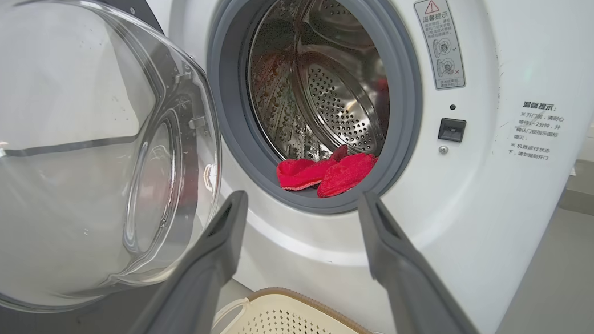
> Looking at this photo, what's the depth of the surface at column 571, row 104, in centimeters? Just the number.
20.4
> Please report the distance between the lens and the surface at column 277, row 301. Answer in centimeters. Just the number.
50.7
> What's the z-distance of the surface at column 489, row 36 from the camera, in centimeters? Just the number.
22.3
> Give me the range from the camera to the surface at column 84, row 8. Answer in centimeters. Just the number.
23.5
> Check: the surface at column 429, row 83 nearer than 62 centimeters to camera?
yep
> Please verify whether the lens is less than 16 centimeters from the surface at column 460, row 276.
nope
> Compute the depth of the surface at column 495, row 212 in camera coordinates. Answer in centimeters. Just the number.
26.3
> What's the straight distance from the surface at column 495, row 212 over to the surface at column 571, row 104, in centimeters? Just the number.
11.0
